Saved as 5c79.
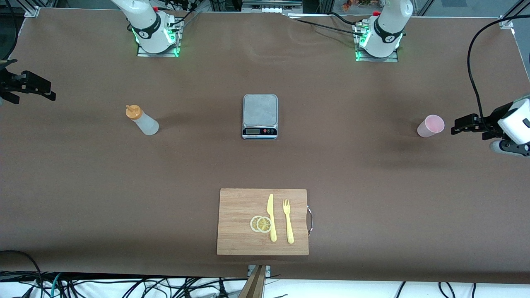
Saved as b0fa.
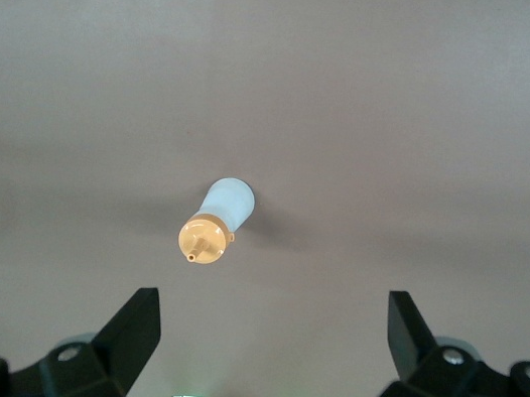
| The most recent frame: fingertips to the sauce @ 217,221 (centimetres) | 28.5 |
